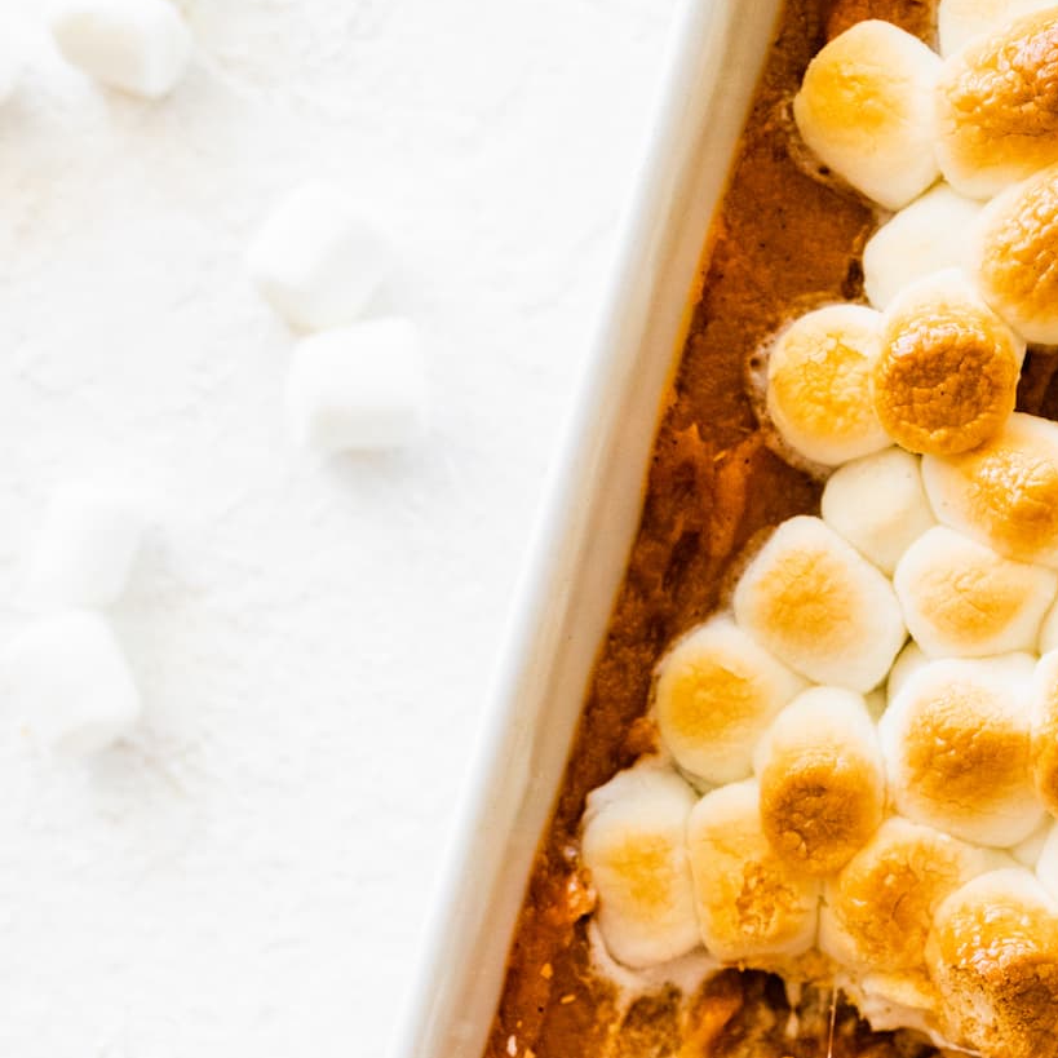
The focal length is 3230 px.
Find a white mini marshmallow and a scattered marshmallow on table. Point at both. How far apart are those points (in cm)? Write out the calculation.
White mini marshmallow: pixel (642, 866), depth ≈ 24.1 cm
Scattered marshmallow on table: pixel (317, 257), depth ≈ 26.5 cm
Gap in the image plane ≈ 5.7 cm
Depth gap = 26.5 - 24.1 = 2.4 cm
Total distance = √(gap in the image plane² + depth gap²) = √(5.7² + 2.4²) = 6.2 cm
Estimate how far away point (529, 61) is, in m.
0.271
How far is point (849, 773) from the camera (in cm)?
23.6
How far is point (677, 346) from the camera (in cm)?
24.6
